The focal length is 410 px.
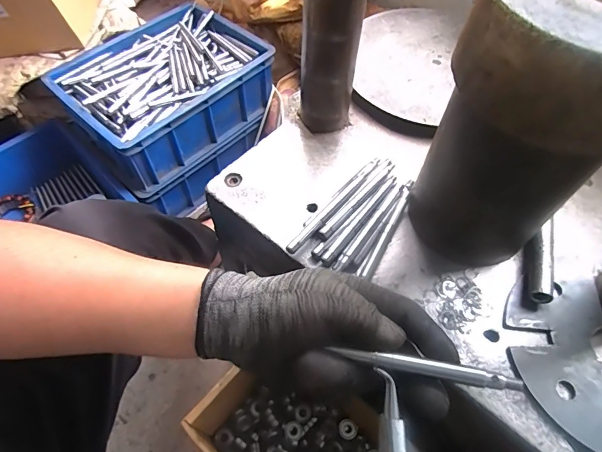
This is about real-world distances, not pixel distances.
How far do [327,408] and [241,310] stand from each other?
50.3 centimetres

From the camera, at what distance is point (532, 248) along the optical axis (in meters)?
0.419

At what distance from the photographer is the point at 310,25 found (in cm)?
42.4

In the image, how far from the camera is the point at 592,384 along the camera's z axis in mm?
362

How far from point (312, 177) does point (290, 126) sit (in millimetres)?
88

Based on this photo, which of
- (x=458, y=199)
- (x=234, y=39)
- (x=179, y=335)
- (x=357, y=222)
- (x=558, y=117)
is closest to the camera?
(x=558, y=117)

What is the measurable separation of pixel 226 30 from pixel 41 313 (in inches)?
34.10

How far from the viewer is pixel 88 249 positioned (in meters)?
0.314

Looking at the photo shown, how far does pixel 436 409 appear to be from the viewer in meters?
0.254

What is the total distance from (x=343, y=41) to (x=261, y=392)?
575 mm

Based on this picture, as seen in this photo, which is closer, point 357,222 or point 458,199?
point 458,199

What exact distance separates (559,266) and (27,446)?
1.815 ft

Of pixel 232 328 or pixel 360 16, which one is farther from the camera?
pixel 360 16

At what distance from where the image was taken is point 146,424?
747mm

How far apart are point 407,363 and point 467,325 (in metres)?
0.162

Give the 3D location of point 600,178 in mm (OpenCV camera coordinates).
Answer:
(376, -59, 508)

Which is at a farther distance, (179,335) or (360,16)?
(360,16)

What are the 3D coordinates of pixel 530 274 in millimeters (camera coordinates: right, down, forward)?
(232, 49, 409)

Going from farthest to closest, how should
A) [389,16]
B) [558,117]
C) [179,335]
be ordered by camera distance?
[389,16] > [179,335] > [558,117]

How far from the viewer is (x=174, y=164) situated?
35.31 inches

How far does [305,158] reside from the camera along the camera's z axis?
50.9 cm

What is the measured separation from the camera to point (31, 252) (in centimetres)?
29.7

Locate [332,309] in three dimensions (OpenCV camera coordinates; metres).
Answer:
(0.021, 0.055, 0.266)
